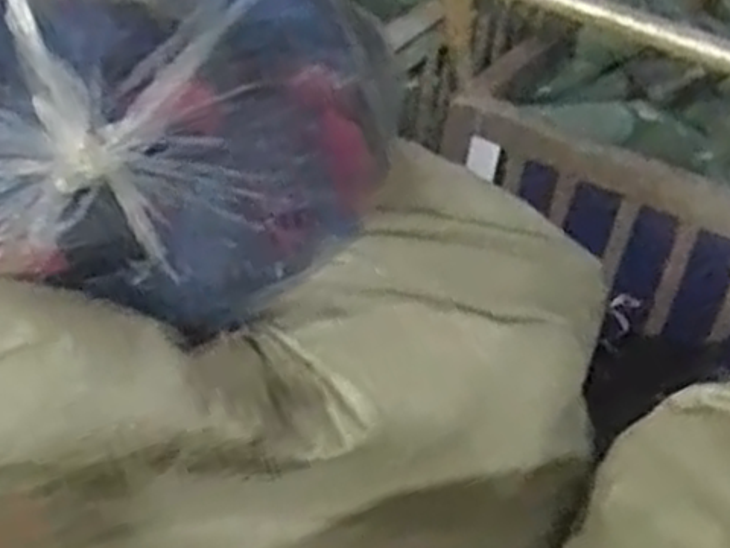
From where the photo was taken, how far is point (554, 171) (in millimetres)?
1266

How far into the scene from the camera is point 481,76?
4.644 ft

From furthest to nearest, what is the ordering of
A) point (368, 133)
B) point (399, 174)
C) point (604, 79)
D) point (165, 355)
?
1. point (604, 79)
2. point (399, 174)
3. point (368, 133)
4. point (165, 355)

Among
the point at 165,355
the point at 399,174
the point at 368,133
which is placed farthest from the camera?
the point at 399,174

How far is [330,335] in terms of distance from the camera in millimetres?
918

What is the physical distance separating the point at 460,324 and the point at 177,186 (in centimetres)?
29.4

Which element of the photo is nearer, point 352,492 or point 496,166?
point 352,492

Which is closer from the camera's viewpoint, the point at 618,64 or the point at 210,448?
the point at 210,448

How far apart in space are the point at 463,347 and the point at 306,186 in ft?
0.753

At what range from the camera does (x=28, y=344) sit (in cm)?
77.8

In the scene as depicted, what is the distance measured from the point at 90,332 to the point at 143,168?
0.140m

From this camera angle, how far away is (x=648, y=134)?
131.2 cm

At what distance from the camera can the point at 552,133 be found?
1.253m

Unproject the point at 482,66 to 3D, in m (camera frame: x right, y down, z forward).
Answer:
(0.141, -0.251, 1.410)

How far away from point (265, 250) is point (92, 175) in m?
0.142

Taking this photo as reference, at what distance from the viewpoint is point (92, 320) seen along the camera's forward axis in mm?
796

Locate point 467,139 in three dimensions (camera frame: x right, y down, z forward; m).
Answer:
(0.115, -0.152, 1.321)

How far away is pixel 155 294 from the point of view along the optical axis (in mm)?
872

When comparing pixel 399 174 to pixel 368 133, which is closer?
pixel 368 133

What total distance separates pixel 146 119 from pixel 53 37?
0.104 metres

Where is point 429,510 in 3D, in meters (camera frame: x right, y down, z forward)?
(0.054, 0.200, 0.984)

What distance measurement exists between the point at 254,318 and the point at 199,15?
24.1 centimetres

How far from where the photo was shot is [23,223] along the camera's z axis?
84.9 centimetres
